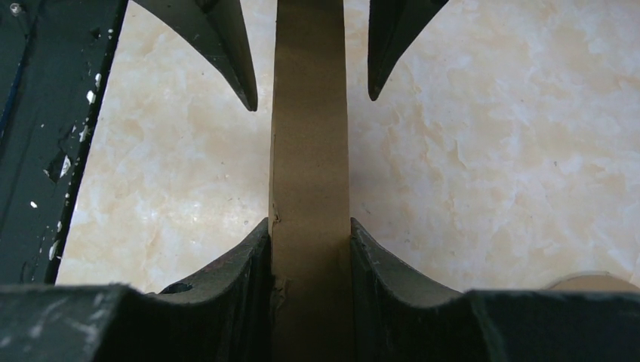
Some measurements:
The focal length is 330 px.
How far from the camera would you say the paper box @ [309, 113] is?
About 128 mm.
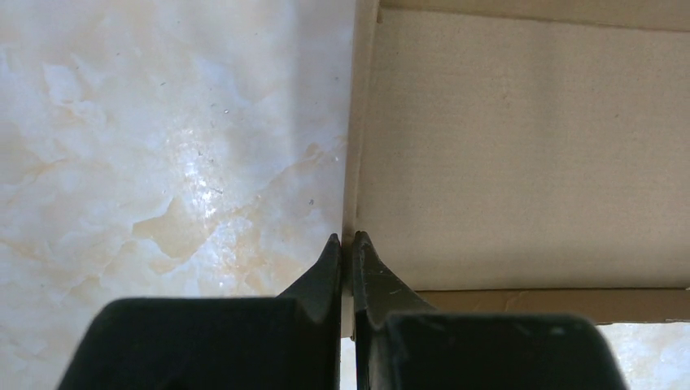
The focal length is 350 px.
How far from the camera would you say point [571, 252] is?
About 180 mm.
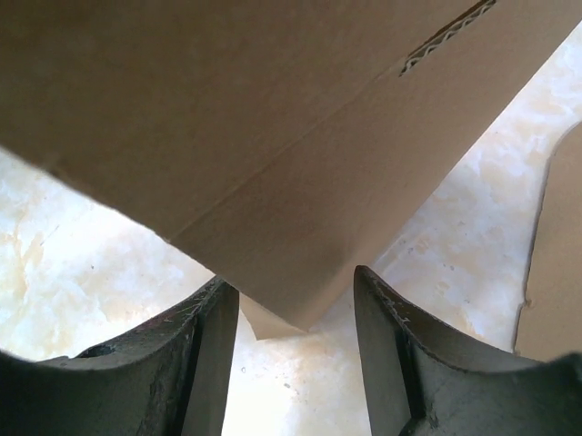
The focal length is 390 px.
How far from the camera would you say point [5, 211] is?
About 320 mm.
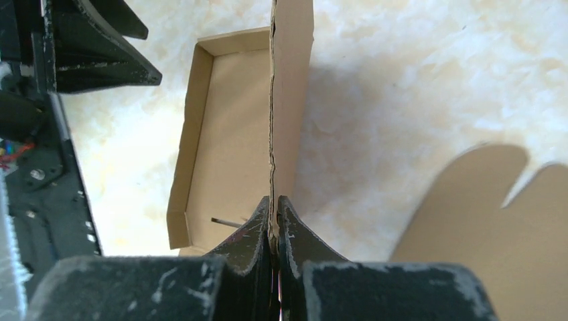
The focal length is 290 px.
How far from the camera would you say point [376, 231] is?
About 284 mm.
